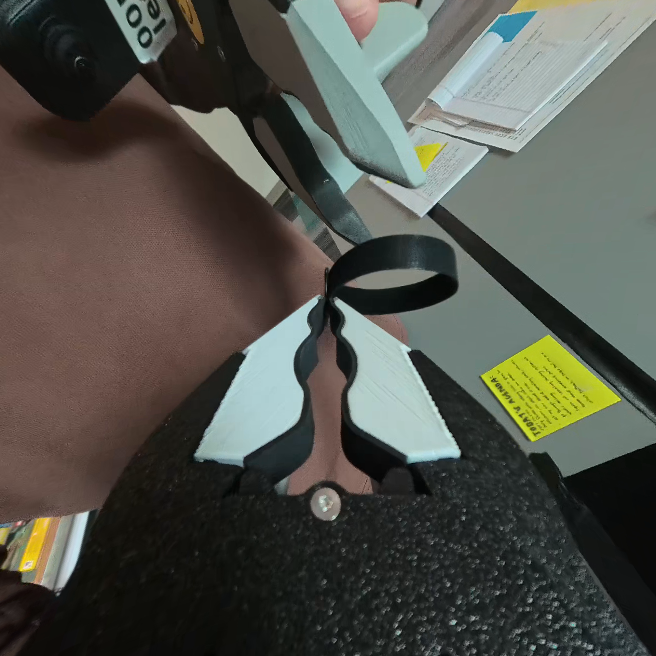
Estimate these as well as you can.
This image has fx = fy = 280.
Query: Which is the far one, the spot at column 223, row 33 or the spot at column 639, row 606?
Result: The spot at column 639, row 606.
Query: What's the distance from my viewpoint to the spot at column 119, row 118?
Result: Roughly 0.159 metres.
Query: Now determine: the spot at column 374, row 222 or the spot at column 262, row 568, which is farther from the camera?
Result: The spot at column 374, row 222.
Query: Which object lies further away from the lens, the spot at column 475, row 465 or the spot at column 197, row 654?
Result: The spot at column 475, row 465.
